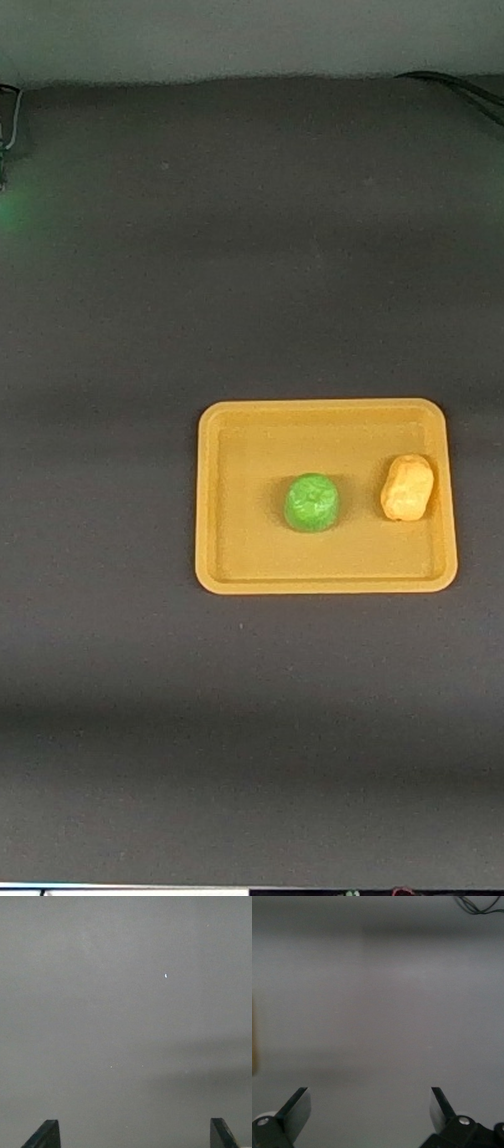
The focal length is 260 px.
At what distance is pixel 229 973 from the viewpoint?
49.5 centimetres

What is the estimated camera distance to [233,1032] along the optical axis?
20.16 inches

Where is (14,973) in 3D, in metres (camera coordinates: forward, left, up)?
(0.549, 0.223, 0.096)

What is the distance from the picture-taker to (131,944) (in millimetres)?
510

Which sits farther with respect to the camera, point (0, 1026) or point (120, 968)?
point (0, 1026)

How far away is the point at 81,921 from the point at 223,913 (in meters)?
0.271

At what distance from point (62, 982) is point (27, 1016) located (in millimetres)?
106

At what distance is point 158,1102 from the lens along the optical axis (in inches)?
21.88

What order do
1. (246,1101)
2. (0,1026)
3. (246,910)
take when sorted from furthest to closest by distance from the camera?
(0,1026), (246,1101), (246,910)

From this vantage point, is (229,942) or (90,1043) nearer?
(229,942)

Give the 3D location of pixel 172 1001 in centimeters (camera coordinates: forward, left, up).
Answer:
(51.8, -9.4, 4.1)

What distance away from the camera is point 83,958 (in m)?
0.526

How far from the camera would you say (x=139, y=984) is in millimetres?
521

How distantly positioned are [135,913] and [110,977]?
5.02 inches

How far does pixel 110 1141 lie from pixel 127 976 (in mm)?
374

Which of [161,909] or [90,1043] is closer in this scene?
[161,909]

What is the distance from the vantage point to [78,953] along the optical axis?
20.71 inches

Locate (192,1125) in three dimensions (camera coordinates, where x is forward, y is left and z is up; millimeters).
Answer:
(555, -149, -233)

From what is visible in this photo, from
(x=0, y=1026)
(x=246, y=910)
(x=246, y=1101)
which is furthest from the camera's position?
(x=0, y=1026)

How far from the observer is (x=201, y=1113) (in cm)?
54.8

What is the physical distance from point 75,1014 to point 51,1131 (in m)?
0.418

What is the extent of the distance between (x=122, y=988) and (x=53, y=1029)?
0.170 meters

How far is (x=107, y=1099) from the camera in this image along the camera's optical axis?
0.569 m
